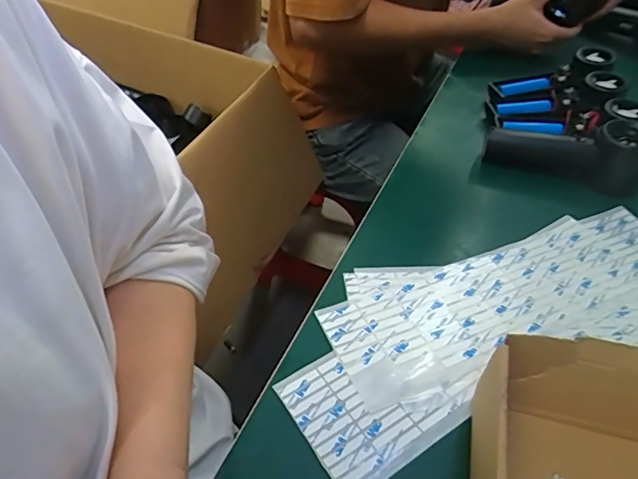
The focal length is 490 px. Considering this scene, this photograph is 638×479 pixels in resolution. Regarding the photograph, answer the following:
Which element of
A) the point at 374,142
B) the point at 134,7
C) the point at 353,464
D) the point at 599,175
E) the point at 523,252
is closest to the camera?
the point at 353,464

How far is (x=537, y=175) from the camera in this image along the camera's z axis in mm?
546

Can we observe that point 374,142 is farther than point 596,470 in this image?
Yes

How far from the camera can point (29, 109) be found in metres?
0.210

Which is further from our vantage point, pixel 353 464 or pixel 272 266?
pixel 272 266

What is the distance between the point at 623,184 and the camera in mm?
519

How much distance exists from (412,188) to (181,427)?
1.161ft

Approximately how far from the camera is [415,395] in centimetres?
35.3

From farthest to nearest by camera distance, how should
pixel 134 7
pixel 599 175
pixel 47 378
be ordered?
pixel 134 7 > pixel 599 175 > pixel 47 378

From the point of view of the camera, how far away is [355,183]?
2.920 feet

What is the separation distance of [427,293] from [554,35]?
0.502 meters

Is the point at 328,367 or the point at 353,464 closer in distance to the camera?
the point at 353,464

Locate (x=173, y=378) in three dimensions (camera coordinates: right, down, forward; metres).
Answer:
(-0.085, 0.081, 0.283)

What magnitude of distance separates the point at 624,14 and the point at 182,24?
919 mm

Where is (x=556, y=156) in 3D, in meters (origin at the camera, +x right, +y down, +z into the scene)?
(0.252, -0.088, 0.530)

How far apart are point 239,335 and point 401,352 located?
3.484 feet

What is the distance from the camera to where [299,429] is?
332mm

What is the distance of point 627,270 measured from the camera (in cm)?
45.0

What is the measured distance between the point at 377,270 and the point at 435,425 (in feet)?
0.451

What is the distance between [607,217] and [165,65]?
2.617 ft

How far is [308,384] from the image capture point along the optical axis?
1.157 feet

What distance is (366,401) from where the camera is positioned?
34.7cm

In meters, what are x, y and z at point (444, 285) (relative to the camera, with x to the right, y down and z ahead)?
(0.107, 0.040, 0.422)
